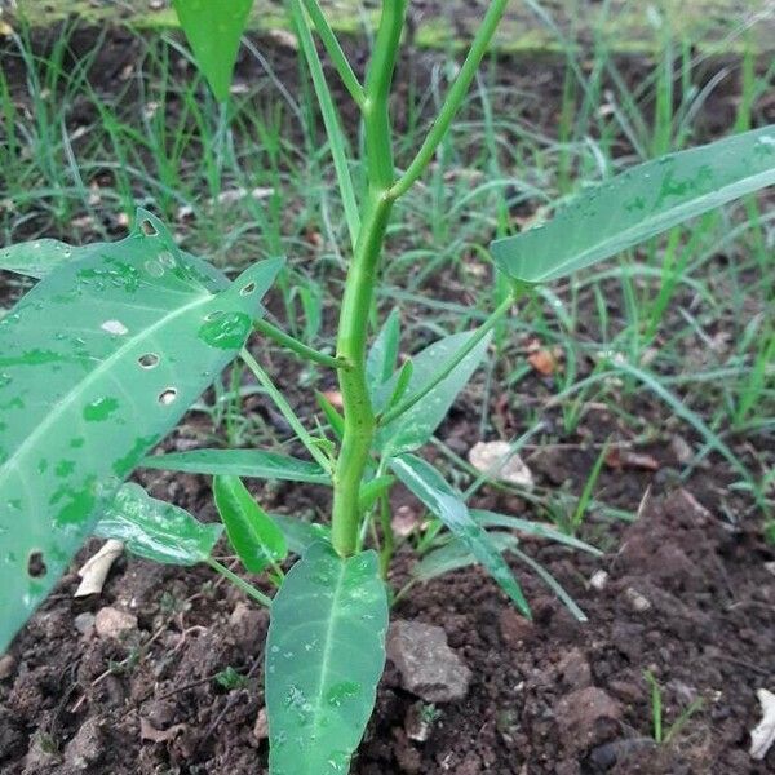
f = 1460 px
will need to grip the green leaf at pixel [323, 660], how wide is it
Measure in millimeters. Roughly 36 mm.
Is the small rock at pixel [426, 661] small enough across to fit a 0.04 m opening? Yes.
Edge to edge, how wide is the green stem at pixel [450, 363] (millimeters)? Roughly 3 mm.
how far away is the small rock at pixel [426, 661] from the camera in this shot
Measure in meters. Roughly 0.525 m.
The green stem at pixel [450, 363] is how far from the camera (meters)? Roughly 0.474 m.
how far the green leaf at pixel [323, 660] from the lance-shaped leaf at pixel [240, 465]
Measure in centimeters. Roughly 7.2 cm.
